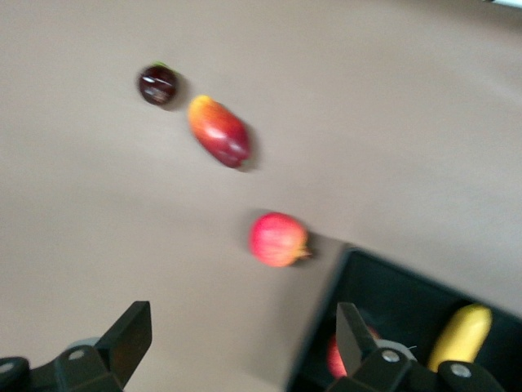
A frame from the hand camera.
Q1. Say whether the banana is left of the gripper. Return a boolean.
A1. false

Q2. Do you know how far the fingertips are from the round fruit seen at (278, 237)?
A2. 0.262 m

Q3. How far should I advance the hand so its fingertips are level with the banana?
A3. 0.240 m

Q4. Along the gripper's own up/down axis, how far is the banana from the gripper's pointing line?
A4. down: 0.141 m

